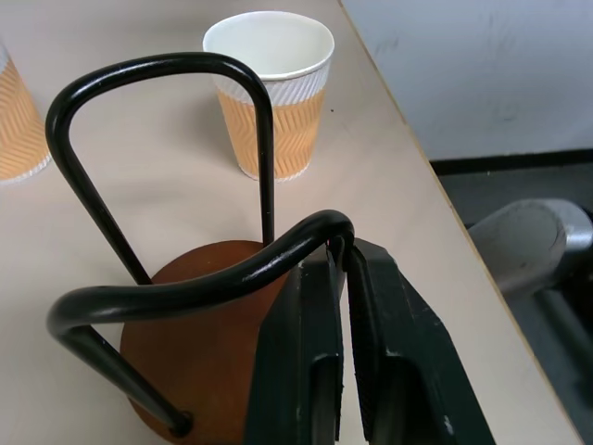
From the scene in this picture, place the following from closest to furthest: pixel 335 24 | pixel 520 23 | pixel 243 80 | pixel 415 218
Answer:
pixel 243 80, pixel 415 218, pixel 335 24, pixel 520 23

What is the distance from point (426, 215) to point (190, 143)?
176mm

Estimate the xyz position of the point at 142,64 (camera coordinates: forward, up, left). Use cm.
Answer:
(10.1, 4.4, 4.3)

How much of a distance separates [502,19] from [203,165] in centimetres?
93.9

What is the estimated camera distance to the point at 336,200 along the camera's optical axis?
0.808 feet

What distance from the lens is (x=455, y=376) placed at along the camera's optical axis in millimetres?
59

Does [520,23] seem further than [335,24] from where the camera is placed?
Yes

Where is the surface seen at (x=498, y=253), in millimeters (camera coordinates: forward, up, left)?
(365, -30, -202)

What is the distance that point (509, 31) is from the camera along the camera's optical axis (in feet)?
2.94

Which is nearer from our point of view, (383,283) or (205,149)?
(383,283)

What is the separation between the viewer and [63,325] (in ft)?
0.24

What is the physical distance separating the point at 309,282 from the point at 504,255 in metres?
0.35

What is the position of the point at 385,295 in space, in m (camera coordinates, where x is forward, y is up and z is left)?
(0.071, -0.014, -0.017)

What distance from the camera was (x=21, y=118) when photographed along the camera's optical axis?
0.23 m

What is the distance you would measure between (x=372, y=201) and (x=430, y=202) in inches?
1.55

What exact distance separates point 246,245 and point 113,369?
120mm

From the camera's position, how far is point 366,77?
0.33 meters

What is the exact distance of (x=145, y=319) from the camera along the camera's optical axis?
0.229 feet

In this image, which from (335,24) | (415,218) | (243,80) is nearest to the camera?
(243,80)

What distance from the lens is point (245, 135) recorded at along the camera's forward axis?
22.0 cm

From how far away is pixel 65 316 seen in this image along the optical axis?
0.07 metres

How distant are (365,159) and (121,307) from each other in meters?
0.23

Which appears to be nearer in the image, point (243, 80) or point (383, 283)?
point (383, 283)
